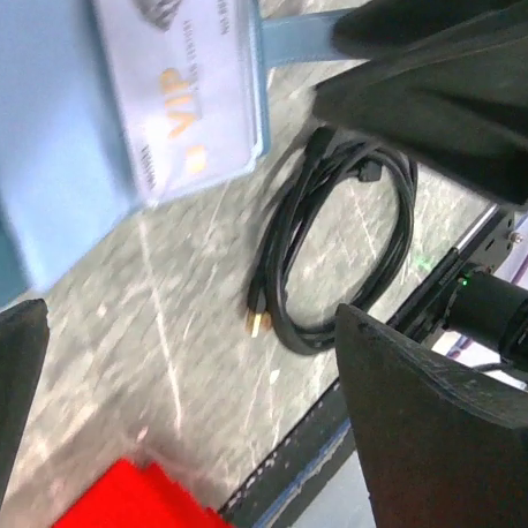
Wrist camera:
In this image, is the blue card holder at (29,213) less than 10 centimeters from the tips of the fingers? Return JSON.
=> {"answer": true}
